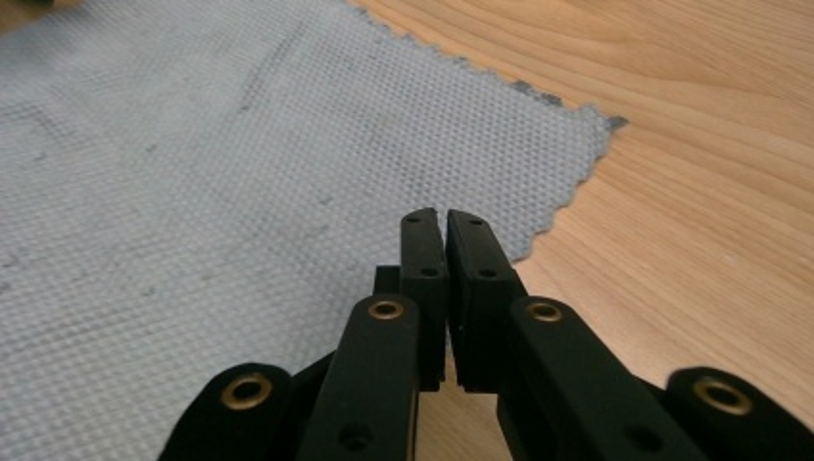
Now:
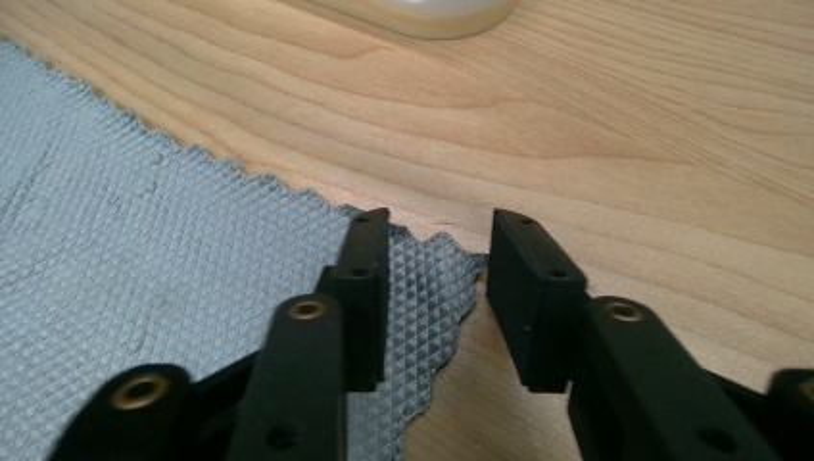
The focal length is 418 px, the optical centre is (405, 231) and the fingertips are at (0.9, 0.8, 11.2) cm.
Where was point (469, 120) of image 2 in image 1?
[604, 48]
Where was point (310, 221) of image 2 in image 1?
[489, 91]
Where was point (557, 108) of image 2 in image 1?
[673, 50]
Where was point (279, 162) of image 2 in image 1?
[464, 54]
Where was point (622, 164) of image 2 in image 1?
[722, 90]
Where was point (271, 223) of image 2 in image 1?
[461, 89]
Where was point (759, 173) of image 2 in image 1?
out of view
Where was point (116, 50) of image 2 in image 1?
out of view
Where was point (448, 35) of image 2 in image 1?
out of view
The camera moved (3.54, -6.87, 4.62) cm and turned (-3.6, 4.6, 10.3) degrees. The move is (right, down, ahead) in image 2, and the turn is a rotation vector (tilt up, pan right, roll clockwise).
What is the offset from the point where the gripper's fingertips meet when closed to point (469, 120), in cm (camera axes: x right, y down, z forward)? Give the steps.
In image 1: (604, 48)
Lens distortion: small
Without the rotation = (604, 48) rotated by (3.6, -4.6, -10.3) degrees = (532, -8)
Disparity in y = -8 − 120 = -128 px
Pixels from centre = -8 − 231 = -239 px
Depth = (focal length × move down − pixels from centre × move ahead) / disparity = (418 × (-6.87) − (-239) × 4.62) / (-128) = (-2871.66 − (-1104.18)) / (-128) = -1767.48 / (-128) = 13.8 cm
Right of the camera = (x − centre x) × depth / focal length = (469 − 405) × 13.8 / 418 = 2.1 cm
Down from the camera = (y − centre y) × depth / focal length = (120 − 231) × 13.8 / 418 = -3.7 cm
From the fingertips = (right, down, depth) − fingertips = (2.1, -3.7, 13.8) − (0.9, 0.8, 11.2) = (1.2, -4.5, 2.6) cm
Would closing now pinch that exact spot? no
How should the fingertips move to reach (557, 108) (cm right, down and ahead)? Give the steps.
In image 1: (673, 50)
Lens distortion: small
Without the rotation = (673, 50) rotated by (3.6, -4.6, -10.3) degrees = (598, -15)
Disparity in y = -15 − 108 = -123 px
Pixels from centre = -15 − 231 = -246 px
Depth = (focal length × move down − pixels from centre × move ahead) / disparity = (418 × (-6.87) − (-246) × 4.62) / (-123) = (-2871.66 − (-1136.52)) / (-123) = -1735.14 / (-123) = 14.1 cm
Right of the camera = (x − centre x) × depth / focal length = (557 − 405) × 14.1 / 418 = 5.1 cm
Down from the camera = (y − centre y) × depth / focal length = (108 − 231) × 14.1 / 418 = -4.1 cm
From the fingertips = (right, down, depth) − fingertips = (5.1, -4.1, 14.1) − (0.9, 0.8, 11.2) = (4.2, -4.9, 2.9) cm
Would closing now pinch that exact spot? no
